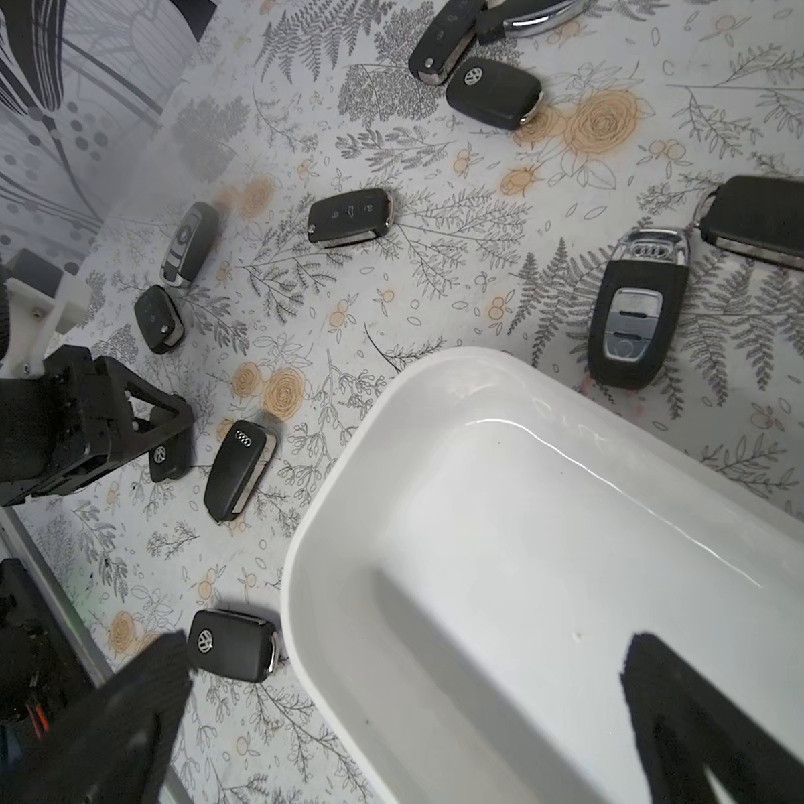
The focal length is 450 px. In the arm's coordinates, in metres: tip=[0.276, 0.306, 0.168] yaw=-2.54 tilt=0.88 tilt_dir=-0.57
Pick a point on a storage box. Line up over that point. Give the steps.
Storage box: pixel (534, 522)
Where the gripper would land: (534, 609)
Error right in the image ≈ 0.004 m
Error up in the image ≈ 0.039 m
Image right, in the arm's axes = (cos(yaw), sin(yaw)) = (cos(-2.54), sin(-2.54)) = (-0.824, -0.566)
Image up, in the arm's axes = (-sin(yaw), cos(yaw)) = (0.566, -0.824)
Move = error right · image right + error up · image up = 0.004 · (-0.824, -0.566) + 0.039 · (0.566, -0.824) = (0.019, -0.034) m
Goal = tip + move = (0.276, 0.306) + (0.019, -0.034) = (0.295, 0.272) m
Length of the move = √(0.019² + (-0.034)²) = 0.039 m
Lined up already (within 0.02 m)? 0.039 ≥ 0.02, so no
